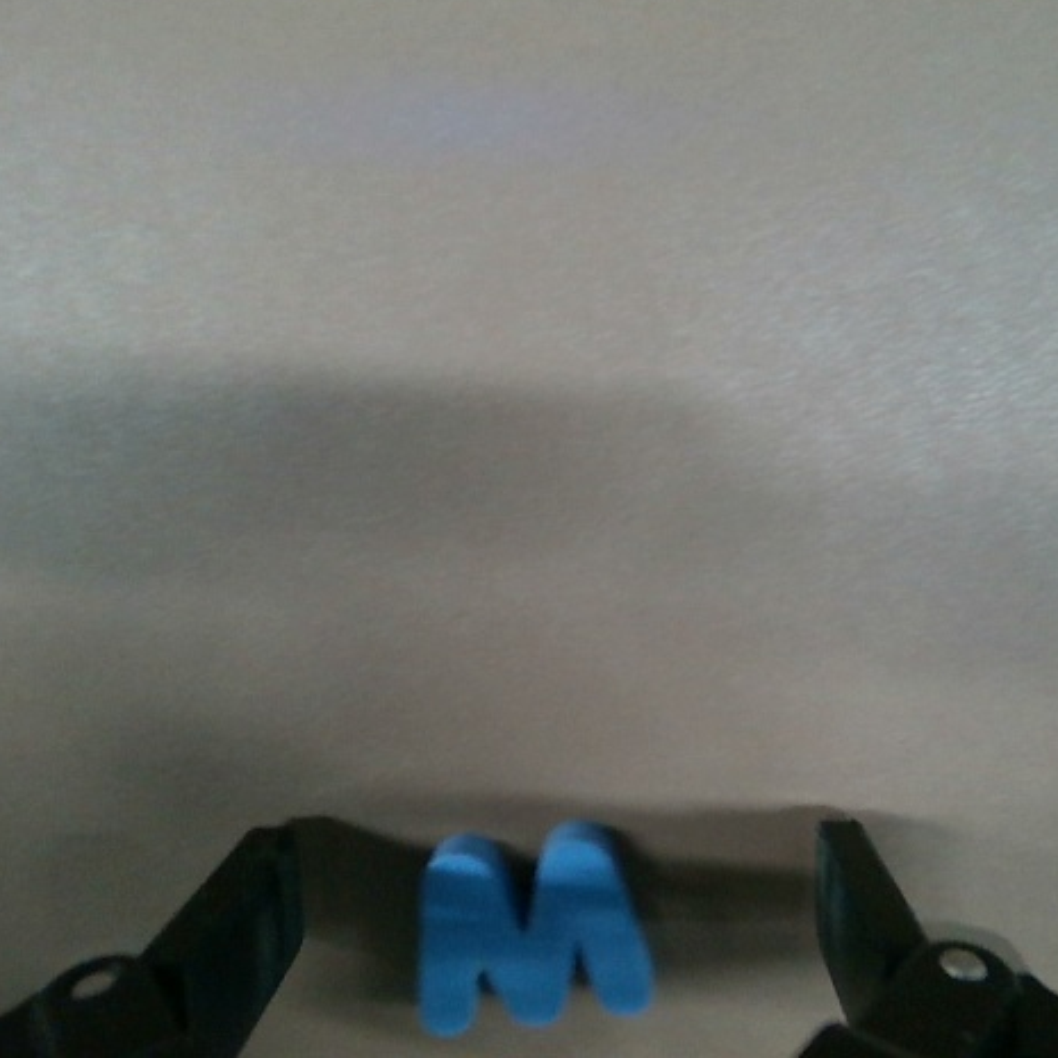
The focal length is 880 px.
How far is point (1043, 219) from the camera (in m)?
0.136
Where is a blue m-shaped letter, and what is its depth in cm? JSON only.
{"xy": [478, 938], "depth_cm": 14.0}
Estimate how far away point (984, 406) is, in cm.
13.9
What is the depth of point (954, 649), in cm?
14.3
